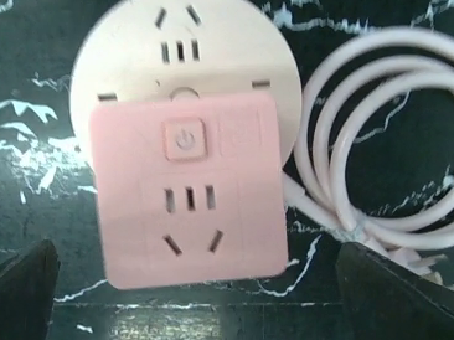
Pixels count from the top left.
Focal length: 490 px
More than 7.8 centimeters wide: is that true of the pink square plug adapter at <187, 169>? No
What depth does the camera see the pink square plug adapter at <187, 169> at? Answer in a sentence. That's 15.2 centimeters.
